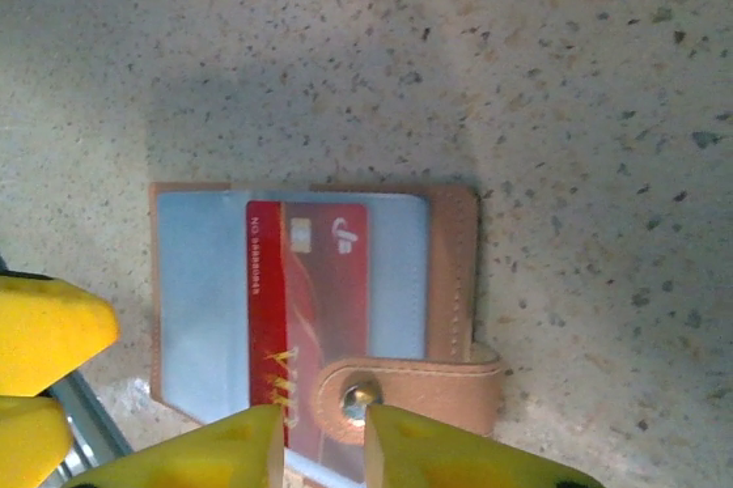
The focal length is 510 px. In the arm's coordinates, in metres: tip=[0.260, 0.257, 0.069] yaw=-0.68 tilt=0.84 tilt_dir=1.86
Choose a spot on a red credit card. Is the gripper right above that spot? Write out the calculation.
Red credit card: pixel (306, 247)
Where the gripper would land: (463, 369)
Gap right in the image ~ -0.051 m
Gap up in the image ~ 0.031 m
Image right, in the arm's axes = (cos(yaw), sin(yaw)) = (cos(-0.68), sin(-0.68)) = (0.778, -0.629)
Image up, in the arm's axes = (-sin(yaw), cos(yaw)) = (0.629, 0.778)
Move = gap right * image right + gap up * image up = -0.051 * (0.778, -0.629) + 0.031 * (0.629, 0.778) = (-0.020, 0.056) m
New position = tip + move = (0.260, 0.257) + (-0.020, 0.056) = (0.240, 0.313) m
Distance to move = sqrt((-0.020)**2 + 0.056**2) = 0.059 m
Lined up (within 0.02 m)? 0.059 >= 0.02, so no
